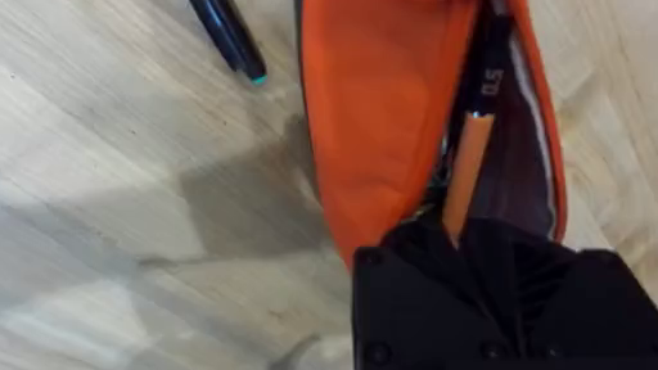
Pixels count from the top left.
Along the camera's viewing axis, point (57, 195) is 25 cm out.
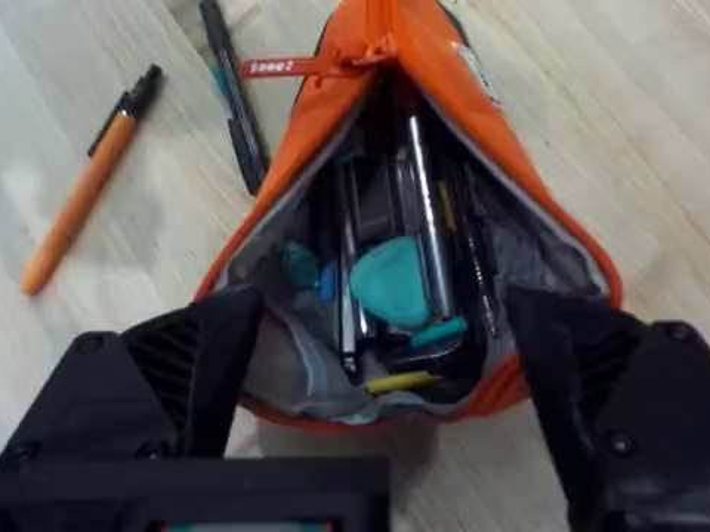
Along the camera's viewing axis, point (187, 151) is 31 cm out.
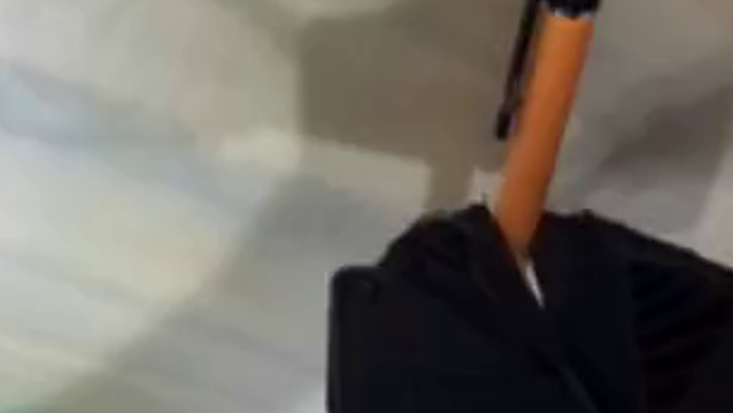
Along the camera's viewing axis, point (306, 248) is 24 cm out.
